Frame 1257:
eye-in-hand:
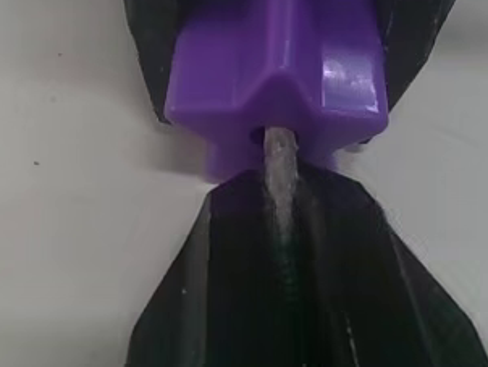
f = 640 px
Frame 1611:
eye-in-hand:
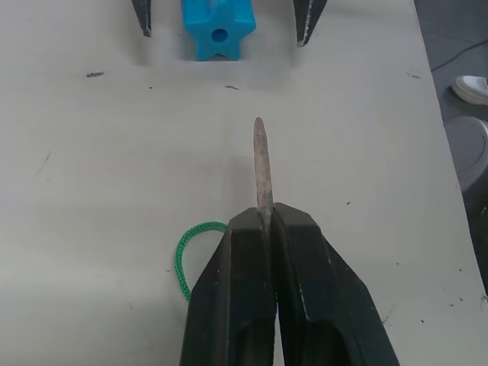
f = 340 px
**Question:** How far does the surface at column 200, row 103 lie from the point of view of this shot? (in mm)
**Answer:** It's roughly 140 millimetres from the lens.

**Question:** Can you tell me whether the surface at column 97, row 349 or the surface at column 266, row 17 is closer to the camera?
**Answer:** The surface at column 97, row 349 is nearer.

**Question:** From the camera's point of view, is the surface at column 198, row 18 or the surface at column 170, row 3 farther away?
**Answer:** The more distant is the surface at column 170, row 3.

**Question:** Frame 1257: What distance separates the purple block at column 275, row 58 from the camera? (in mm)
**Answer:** The camera is 83 millimetres from the purple block at column 275, row 58.

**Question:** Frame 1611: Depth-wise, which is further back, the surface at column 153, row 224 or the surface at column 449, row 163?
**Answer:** Looks like the surface at column 449, row 163.

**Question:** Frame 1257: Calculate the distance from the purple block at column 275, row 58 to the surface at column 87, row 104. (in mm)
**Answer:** Straight line: 42 millimetres.

